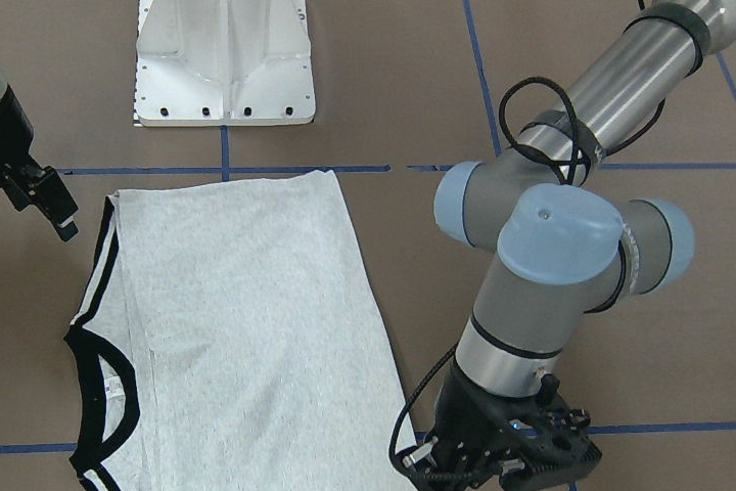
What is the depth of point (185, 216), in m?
0.95
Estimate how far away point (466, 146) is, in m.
1.04
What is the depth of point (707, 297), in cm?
95.3
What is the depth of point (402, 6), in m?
1.14
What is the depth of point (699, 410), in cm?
88.0
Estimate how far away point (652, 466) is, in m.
0.85
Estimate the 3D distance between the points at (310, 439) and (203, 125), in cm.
49.3
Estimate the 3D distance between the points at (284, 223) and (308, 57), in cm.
30.5
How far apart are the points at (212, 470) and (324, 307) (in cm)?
25.5
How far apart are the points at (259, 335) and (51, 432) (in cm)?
27.4
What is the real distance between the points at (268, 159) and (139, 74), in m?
0.24
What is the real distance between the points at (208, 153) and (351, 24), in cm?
34.4
